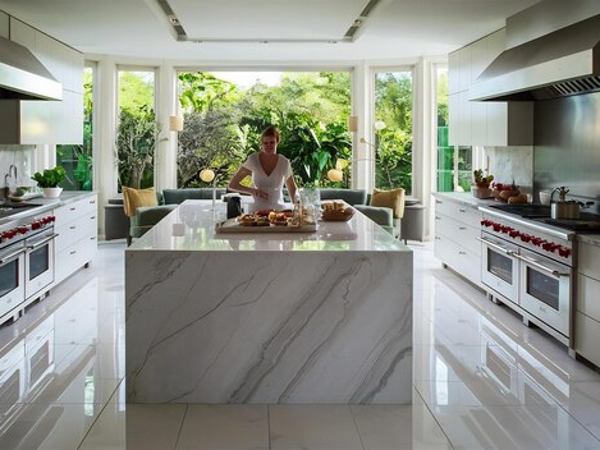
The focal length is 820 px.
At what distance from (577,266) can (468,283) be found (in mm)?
3147

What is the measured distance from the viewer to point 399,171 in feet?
40.0

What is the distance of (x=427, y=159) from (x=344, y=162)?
1.19m

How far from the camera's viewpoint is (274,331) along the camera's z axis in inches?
167

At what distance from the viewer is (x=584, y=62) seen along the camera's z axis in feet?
16.5

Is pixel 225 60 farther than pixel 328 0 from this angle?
Yes

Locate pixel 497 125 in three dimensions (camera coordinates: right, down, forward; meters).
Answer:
(1.88, -0.95, 7.92)

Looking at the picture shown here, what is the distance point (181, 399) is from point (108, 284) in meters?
4.01

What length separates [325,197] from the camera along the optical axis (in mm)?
11090

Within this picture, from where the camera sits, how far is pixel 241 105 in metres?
13.2

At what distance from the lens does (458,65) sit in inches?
366

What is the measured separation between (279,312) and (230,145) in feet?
29.5

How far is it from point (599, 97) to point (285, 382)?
348 cm

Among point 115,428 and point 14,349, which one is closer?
point 115,428

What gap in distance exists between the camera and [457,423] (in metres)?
3.97

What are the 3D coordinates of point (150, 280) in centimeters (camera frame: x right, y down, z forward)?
(-76, 28, 417)

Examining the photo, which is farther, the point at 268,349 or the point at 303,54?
the point at 303,54

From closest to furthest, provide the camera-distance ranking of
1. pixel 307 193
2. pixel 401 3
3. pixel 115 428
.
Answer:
pixel 115 428 → pixel 307 193 → pixel 401 3

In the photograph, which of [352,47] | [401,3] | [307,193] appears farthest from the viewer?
[352,47]

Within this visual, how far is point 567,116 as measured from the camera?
22.5ft

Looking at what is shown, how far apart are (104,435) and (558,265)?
10.3 feet

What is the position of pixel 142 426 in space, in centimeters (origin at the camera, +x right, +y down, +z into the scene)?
(-75, 95, 387)

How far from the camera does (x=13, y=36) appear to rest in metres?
7.24
